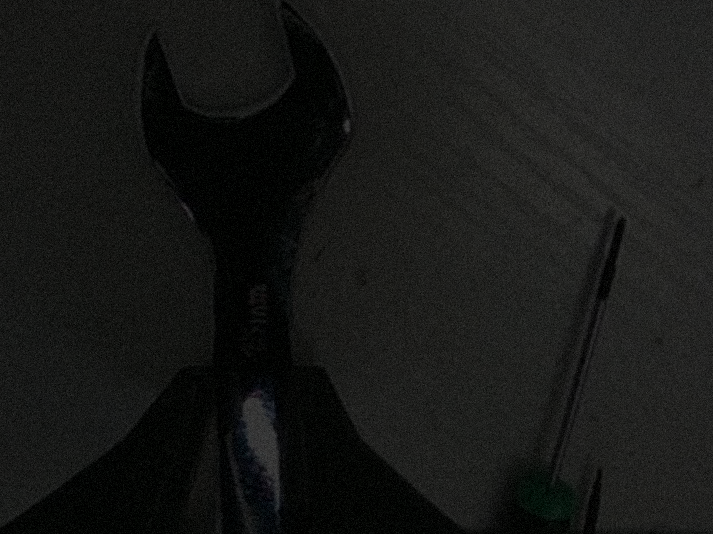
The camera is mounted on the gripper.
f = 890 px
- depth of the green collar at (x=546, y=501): 0.156 meters.
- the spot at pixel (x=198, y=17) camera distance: 0.121 meters.
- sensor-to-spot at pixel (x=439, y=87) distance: 0.129 meters.
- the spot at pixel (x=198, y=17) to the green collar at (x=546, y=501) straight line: 0.099 meters.
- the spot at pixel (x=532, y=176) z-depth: 0.137 meters.
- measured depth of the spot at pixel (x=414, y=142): 0.132 meters.
